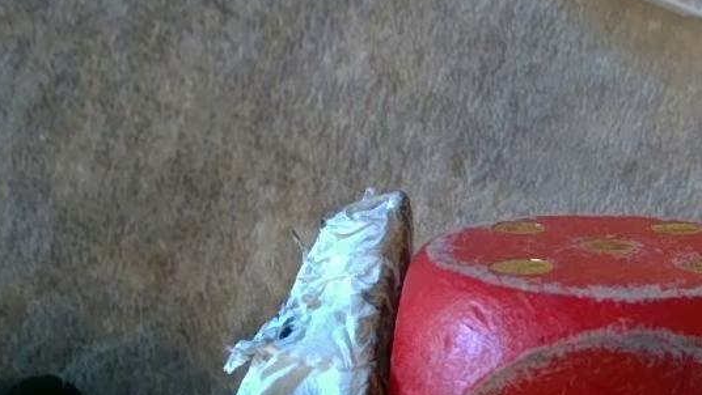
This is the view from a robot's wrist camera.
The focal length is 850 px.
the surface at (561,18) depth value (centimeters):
52
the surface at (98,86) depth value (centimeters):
59
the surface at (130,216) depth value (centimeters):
59
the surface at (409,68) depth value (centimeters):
55
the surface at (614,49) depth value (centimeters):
52
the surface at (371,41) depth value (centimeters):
55
